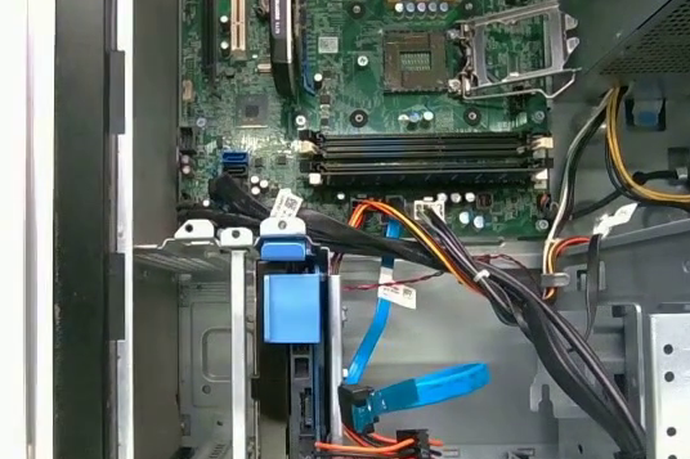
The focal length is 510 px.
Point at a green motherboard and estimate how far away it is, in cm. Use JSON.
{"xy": [359, 25], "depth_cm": 34.4}
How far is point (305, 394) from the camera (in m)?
0.201
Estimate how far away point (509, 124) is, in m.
0.337
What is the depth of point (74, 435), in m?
0.180
